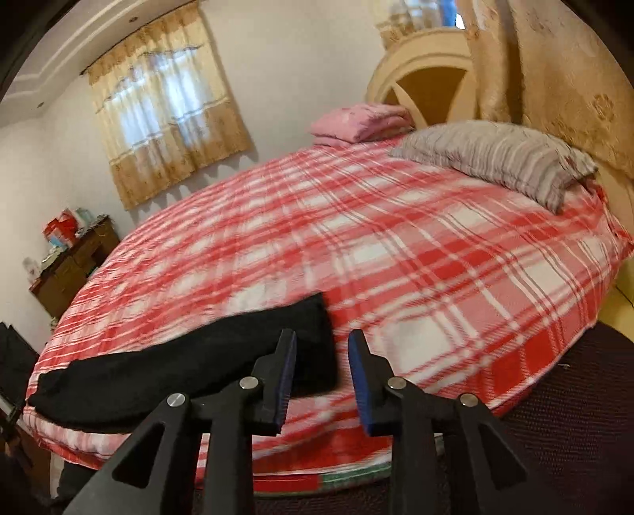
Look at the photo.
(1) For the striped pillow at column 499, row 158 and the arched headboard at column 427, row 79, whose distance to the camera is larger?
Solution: the arched headboard
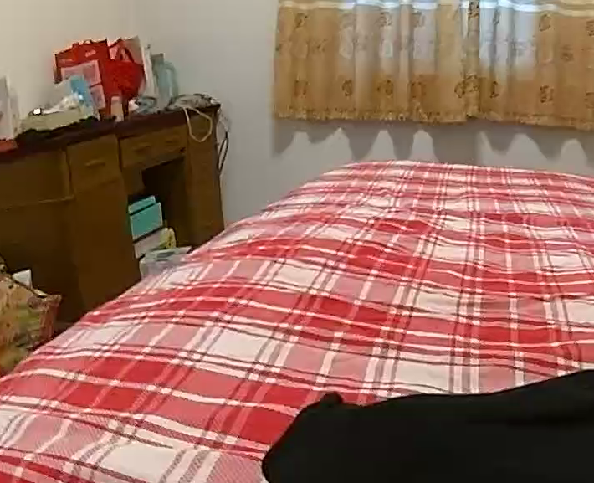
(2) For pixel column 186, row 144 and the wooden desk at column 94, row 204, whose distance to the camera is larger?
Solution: pixel column 186, row 144
